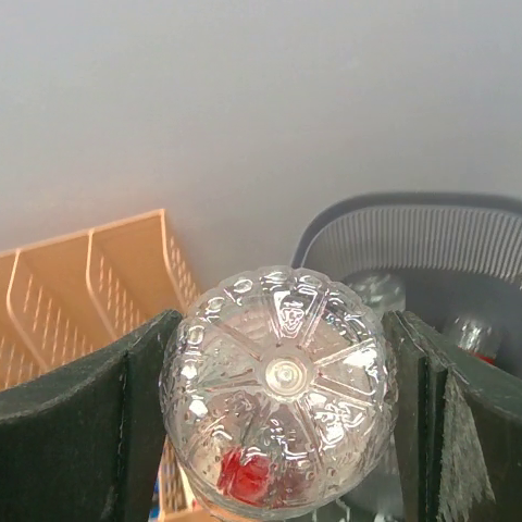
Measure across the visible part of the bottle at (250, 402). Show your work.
Physical size ≈ 6.2 cm
Edge pixels: (168, 433), (389, 350)
Apparent size = √((389 − 168)² + (433 − 350)²) = 236 px
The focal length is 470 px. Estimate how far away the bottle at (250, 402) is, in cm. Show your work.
Depth = focal length × physical size / apparent size = 470 × 6.2 / 236 = 12.3 cm
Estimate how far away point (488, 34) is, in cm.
46.1
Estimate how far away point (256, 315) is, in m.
0.131
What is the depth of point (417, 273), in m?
0.524
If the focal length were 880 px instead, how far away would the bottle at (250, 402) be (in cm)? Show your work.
Depth = focal length × physical size / apparent size = 880 × 6.2 / 236 = 23.1 cm
